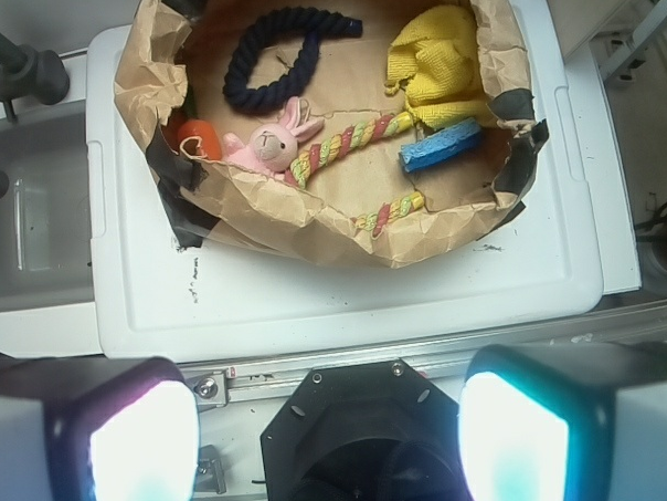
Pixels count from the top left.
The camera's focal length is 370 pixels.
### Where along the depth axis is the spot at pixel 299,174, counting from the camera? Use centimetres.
Maybe 27.4 centimetres.

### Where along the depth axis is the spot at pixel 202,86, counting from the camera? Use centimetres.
Maybe 28.9 centimetres.

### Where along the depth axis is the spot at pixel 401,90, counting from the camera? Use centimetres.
Maybe 29.3 centimetres.

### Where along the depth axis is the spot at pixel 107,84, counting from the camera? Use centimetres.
Maybe 29.4 centimetres.

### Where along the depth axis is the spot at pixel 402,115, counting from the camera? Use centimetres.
Maybe 28.6 centimetres.

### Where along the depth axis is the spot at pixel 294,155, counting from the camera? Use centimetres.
Maybe 27.0 centimetres.

